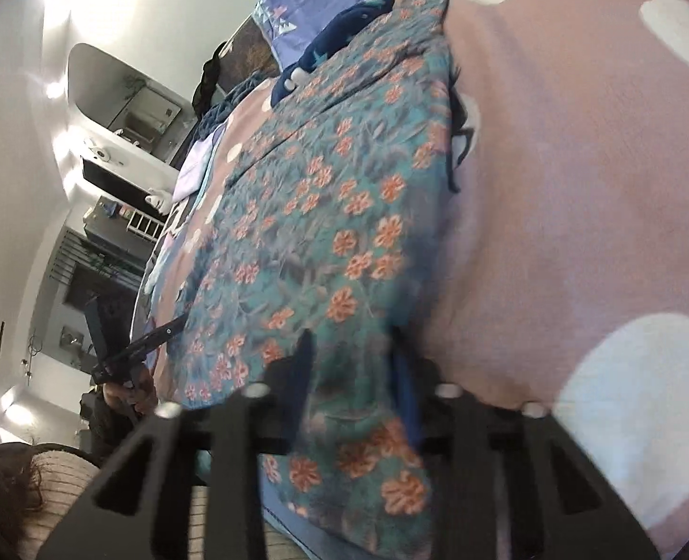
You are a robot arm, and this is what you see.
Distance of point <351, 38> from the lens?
~383 mm.
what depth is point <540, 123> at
~87 mm.
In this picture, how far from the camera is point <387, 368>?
~103 mm.
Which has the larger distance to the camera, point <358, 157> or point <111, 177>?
Point <111, 177>.
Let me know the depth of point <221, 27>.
~1044 mm.
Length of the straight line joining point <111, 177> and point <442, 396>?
~4352 mm.
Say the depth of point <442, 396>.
~75 mm.
